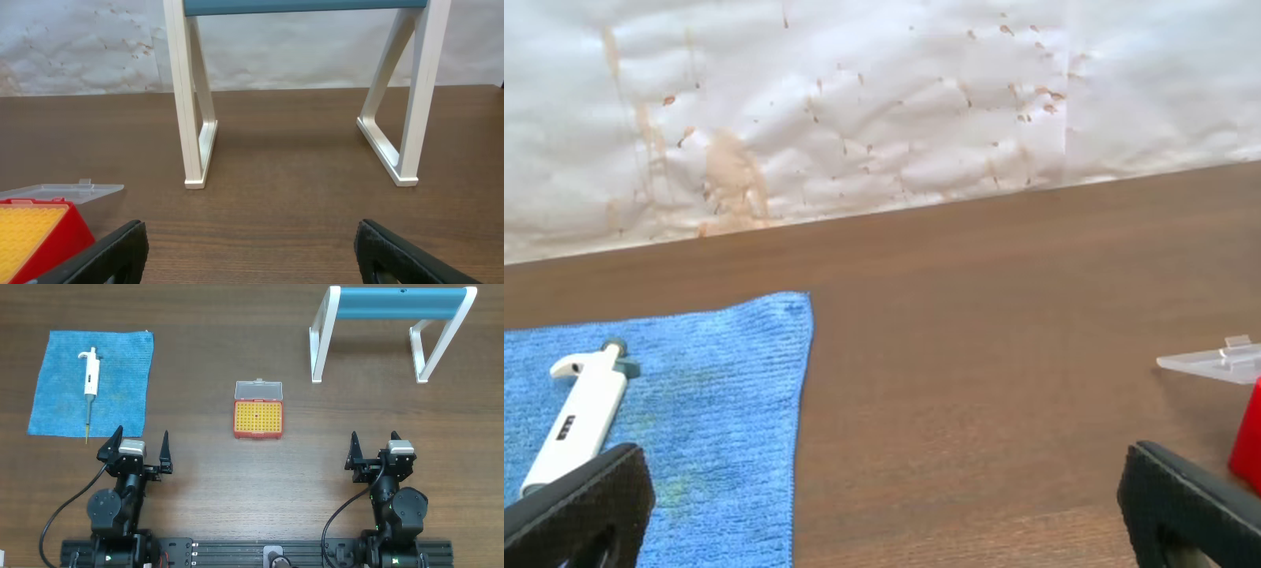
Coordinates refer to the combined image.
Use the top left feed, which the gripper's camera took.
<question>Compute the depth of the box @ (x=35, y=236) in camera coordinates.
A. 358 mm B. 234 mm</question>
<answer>B. 234 mm</answer>
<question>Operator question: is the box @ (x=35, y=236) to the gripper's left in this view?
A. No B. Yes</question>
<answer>B. Yes</answer>
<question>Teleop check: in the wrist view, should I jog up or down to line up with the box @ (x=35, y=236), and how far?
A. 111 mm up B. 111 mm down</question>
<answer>B. 111 mm down</answer>
